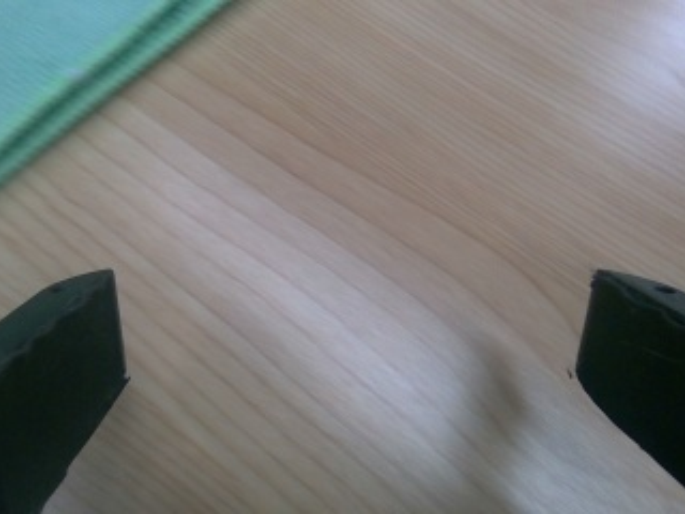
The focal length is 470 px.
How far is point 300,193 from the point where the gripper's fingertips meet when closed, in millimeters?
34

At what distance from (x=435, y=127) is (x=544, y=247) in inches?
1.90

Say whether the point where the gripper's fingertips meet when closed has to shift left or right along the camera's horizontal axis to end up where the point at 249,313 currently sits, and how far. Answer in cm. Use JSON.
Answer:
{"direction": "left", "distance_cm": 2.4}

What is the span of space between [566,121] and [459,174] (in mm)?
43

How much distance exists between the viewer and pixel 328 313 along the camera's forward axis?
11.9 centimetres

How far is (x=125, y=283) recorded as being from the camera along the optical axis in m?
0.116

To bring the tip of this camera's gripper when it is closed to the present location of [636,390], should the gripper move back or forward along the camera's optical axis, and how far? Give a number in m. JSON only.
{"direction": "back", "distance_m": 0.035}

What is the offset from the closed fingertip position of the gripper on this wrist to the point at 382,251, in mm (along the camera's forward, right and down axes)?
(15, 10, -8)

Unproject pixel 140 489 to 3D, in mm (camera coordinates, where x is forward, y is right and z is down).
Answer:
(98, -44, 51)

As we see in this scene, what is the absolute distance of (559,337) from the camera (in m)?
0.122

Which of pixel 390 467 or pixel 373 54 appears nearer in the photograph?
pixel 390 467

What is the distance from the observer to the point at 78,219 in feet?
0.401

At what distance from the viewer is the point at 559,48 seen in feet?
0.544

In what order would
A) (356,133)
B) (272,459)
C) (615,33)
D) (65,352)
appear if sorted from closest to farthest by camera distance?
(65,352)
(272,459)
(356,133)
(615,33)

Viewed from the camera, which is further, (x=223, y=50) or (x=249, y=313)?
(x=223, y=50)

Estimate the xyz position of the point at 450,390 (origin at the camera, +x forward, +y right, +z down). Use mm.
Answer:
(114, 26, 32)

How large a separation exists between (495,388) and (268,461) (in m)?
0.057

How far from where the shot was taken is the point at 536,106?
154 mm

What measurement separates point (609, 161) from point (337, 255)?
0.295 ft

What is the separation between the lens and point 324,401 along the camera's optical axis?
0.361ft

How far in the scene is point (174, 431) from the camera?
0.104 meters

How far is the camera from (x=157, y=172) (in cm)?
13.1

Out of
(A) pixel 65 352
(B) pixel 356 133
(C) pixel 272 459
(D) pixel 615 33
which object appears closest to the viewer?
(A) pixel 65 352

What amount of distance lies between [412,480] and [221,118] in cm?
11.2

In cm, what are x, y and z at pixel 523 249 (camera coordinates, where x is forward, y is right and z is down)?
(13.2, 4.9, -0.2)
